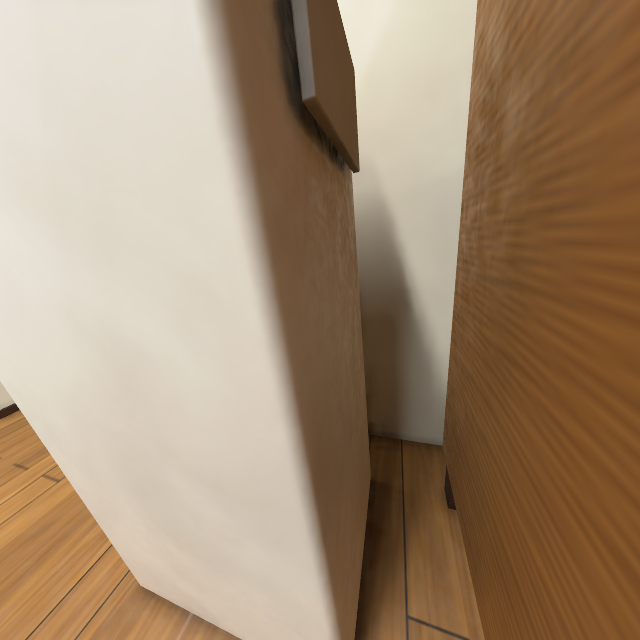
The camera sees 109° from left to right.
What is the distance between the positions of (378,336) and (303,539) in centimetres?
70.2

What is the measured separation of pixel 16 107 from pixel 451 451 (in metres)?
0.979

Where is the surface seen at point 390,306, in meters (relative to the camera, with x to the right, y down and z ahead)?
(0.269, -0.052, 0.861)

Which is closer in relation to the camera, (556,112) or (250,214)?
(250,214)

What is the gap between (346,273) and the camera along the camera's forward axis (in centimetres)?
48.5

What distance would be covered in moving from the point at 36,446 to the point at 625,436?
7.483 feet

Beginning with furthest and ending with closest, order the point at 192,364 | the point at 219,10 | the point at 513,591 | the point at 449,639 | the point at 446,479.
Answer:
1. the point at 446,479
2. the point at 449,639
3. the point at 513,591
4. the point at 192,364
5. the point at 219,10

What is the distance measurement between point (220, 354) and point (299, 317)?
90 millimetres

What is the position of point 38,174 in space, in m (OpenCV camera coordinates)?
(-0.275, -0.142, 0.220)

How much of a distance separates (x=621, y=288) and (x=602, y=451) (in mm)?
124

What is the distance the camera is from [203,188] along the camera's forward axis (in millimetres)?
174

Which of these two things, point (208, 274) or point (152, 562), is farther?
point (152, 562)

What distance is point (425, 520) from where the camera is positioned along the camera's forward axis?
29.81 inches

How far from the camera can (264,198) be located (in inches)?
7.20

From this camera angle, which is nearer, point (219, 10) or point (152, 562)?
point (219, 10)

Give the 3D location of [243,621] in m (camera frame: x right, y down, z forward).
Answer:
(-0.172, 0.677, 0.506)

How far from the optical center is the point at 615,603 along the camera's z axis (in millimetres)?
164

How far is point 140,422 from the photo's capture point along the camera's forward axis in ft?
1.085

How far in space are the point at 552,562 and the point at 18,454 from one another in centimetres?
224.8

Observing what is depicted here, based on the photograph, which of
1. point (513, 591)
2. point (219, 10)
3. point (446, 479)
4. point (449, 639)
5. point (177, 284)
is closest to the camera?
point (219, 10)

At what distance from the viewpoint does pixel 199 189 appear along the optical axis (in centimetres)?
17.5

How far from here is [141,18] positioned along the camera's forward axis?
0.146 m

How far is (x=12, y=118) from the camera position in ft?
0.675
